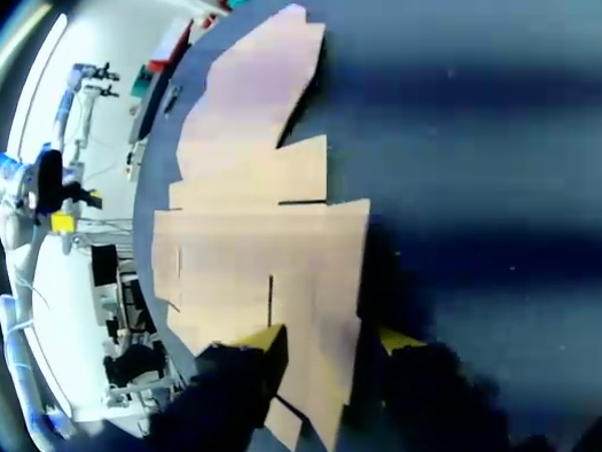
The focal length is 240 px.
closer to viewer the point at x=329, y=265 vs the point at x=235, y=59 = The point at x=329, y=265.
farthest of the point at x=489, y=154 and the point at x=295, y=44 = The point at x=295, y=44.
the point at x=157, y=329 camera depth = 413 mm.
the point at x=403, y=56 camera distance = 107 mm.
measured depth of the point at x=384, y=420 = 94 mm.
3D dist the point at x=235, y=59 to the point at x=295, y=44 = 115 mm.
